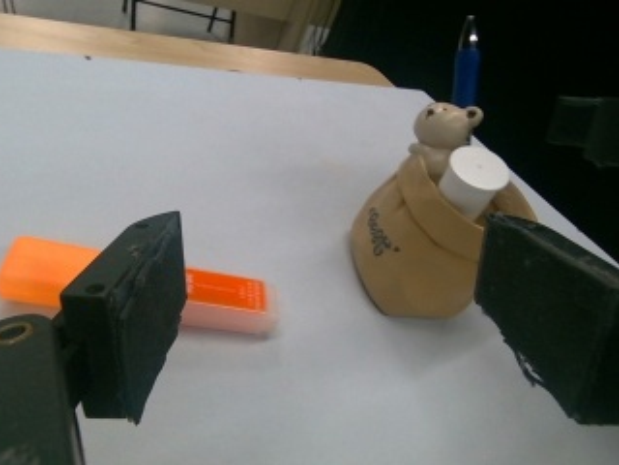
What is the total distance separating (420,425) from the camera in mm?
200

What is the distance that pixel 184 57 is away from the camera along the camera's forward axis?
1.357 ft

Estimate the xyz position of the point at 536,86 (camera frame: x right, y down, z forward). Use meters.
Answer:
(0.515, -0.332, 0.974)

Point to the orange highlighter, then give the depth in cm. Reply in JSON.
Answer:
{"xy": [221, 295], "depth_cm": 18.7}

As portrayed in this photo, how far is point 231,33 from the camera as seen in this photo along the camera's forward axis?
6.390ft

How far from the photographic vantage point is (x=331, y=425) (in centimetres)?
18.2

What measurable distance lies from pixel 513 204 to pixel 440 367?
98 mm

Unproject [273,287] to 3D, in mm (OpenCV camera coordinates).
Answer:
(-18, 27, 206)

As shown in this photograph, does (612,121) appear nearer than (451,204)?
Yes

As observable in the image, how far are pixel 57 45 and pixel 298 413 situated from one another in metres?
0.354

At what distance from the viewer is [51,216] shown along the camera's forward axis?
0.200 metres

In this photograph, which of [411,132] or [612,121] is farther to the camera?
[411,132]

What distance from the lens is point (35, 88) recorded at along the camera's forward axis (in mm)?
262

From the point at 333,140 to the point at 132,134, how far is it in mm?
169

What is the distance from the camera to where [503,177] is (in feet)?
0.623

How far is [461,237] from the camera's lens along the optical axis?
0.197 meters

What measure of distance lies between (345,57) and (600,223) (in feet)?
2.964
